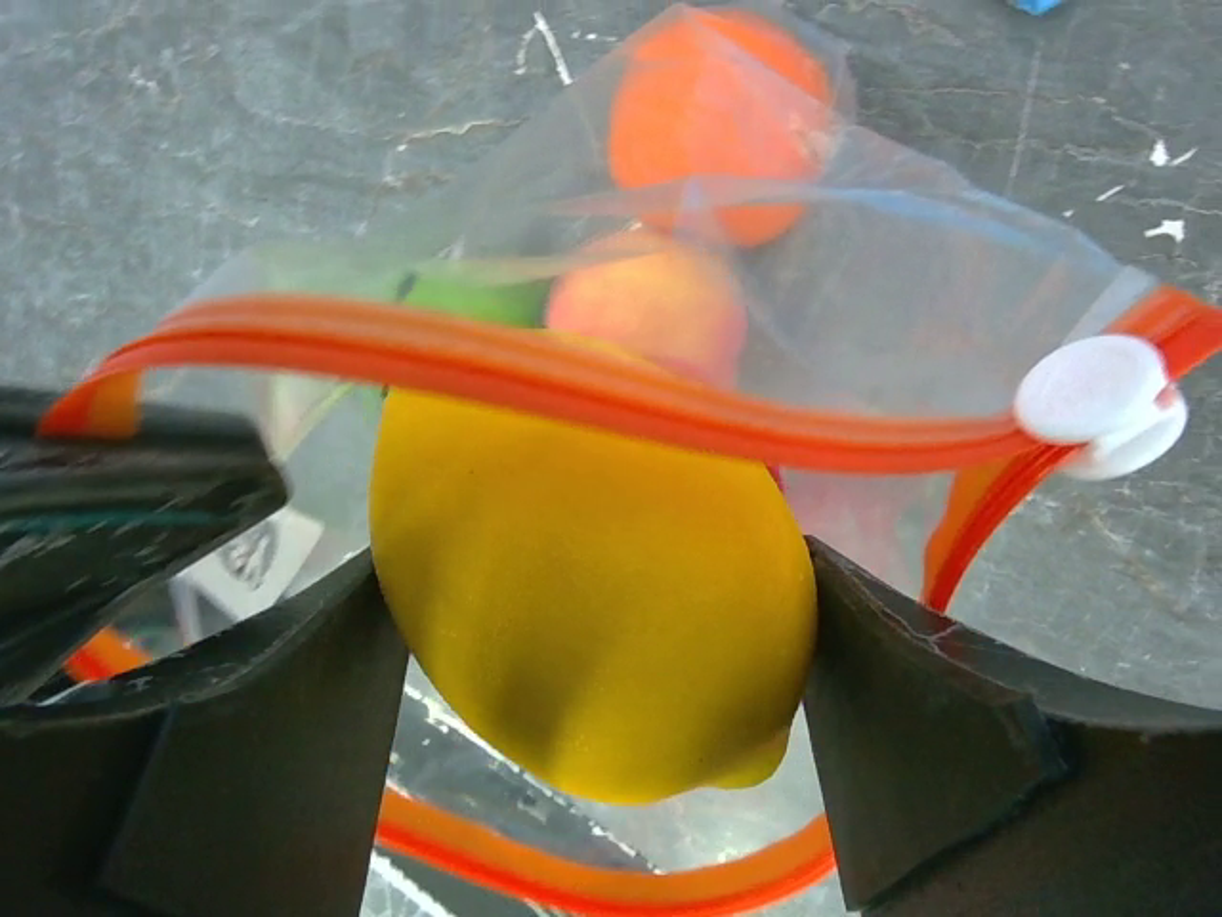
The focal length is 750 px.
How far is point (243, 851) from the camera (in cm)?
7.7
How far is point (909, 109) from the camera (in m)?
0.270
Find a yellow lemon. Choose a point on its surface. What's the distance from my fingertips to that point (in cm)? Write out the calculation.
Where the fingertips would meet: pixel (601, 545), depth ≈ 14.9 cm
Yellow lemon: pixel (600, 593), depth ≈ 10.5 cm
Ahead = object depth - fingertip depth = 10.5 - 14.9 = -4.4 cm
Right of the fingertips ≈ 0.0 cm
Down from the fingertips ≈ 0.2 cm
Total distance = √(ahead² + right² + down²) = √((-4.4)² + 0.0² + 0.2²) = 4.4 cm
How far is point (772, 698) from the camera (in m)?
0.110
